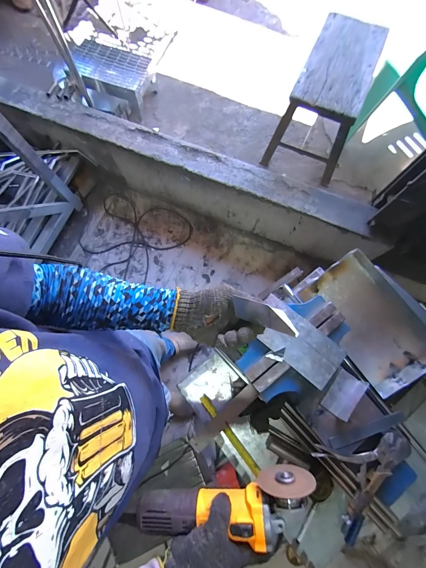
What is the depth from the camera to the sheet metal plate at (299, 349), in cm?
57.6
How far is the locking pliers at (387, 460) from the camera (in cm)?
58.5
